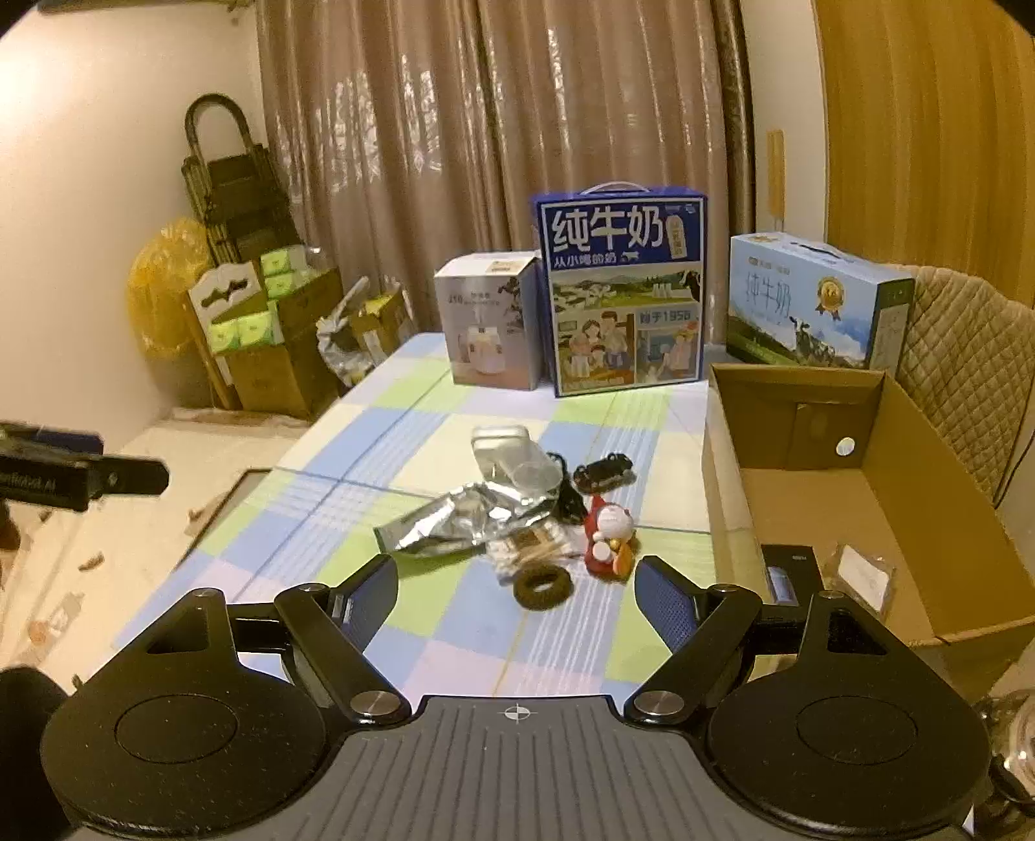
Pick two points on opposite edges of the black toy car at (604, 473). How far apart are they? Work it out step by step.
Actual span ~ 6.5 cm
Edges: (575, 483), (632, 464)
Apparent span = sqrt((632 - 575)**2 + (483 - 464)**2) = 60 px
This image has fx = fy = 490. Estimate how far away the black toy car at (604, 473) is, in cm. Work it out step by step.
Distance = focal length * actual span / apparent span = 490 * 6.5 / 60 = 53.1 cm
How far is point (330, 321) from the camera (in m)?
1.280
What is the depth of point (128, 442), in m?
1.356
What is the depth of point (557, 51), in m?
1.162
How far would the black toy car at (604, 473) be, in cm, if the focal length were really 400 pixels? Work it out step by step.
Distance = focal length * actual span / apparent span = 400 * 6.5 / 60 = 43.3 cm
